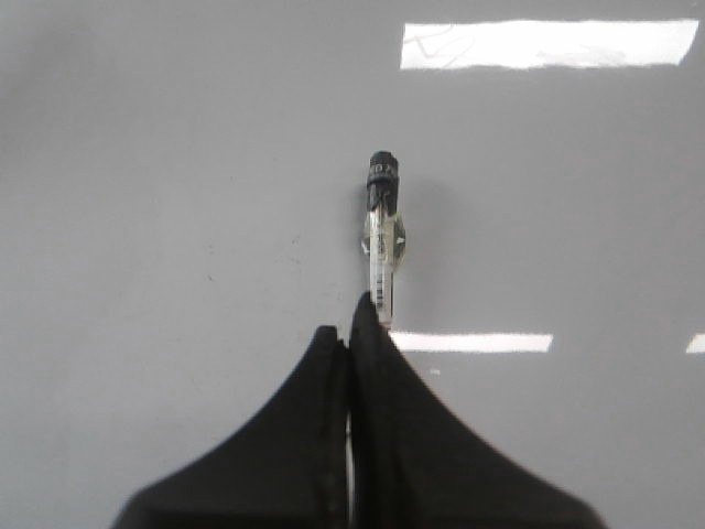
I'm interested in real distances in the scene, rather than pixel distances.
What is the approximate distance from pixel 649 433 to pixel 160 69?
0.413 metres

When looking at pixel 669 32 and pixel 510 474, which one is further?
pixel 669 32

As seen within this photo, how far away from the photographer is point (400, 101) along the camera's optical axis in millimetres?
395

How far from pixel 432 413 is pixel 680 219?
37.0 cm

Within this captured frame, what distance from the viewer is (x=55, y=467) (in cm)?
32.8

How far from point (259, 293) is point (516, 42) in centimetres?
26.5

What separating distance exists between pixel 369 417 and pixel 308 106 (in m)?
0.330

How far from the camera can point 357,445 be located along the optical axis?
3.94 inches

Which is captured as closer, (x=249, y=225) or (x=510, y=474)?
(x=510, y=474)

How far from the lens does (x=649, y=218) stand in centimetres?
38.0

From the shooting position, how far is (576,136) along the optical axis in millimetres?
393

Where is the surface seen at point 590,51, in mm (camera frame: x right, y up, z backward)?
(178, 141, -408)

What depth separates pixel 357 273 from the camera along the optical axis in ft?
1.197

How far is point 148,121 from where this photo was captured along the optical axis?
386mm

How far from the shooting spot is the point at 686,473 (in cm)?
34.0

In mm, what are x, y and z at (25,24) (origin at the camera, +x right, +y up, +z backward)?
(-240, 158, -399)

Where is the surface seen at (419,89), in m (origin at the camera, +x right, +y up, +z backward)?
(0.048, 0.110, -0.398)

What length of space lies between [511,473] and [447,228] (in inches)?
12.33

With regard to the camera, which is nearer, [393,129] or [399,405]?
[399,405]

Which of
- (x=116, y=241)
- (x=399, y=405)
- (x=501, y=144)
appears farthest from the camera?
(x=501, y=144)

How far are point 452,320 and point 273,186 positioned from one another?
15.3 cm

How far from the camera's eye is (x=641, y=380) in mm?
353

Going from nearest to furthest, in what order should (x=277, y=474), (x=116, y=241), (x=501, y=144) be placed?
(x=277, y=474) → (x=116, y=241) → (x=501, y=144)
